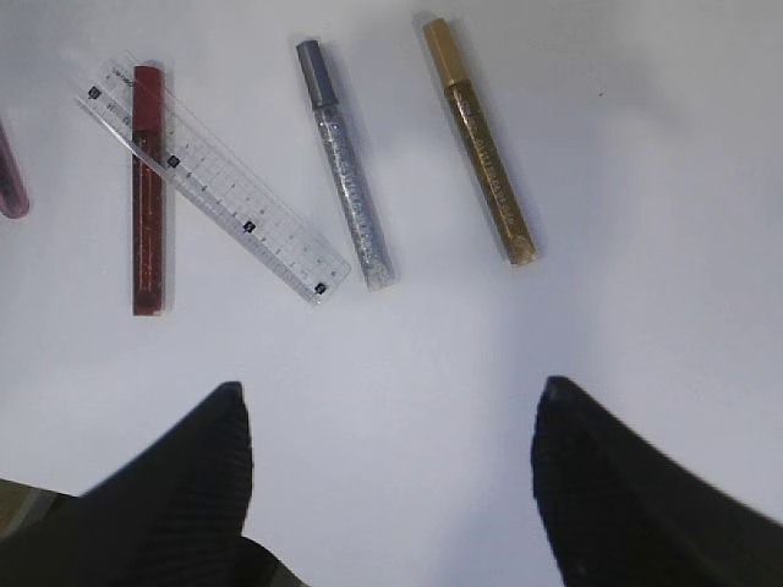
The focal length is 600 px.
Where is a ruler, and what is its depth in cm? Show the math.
Location: (197, 164)
Opposite edges: (98, 75), (330, 292)
Size in pixels = √((330 − 98)² + (292 − 75)²) = 318 px
Physical size ≈ 16.7 cm
Depth = focal length × physical size / size in pixels = 600 × 16.7 / 318 = 31.5 cm
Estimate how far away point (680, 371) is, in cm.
32.2
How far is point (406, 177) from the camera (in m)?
0.32
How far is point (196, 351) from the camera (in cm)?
33.6
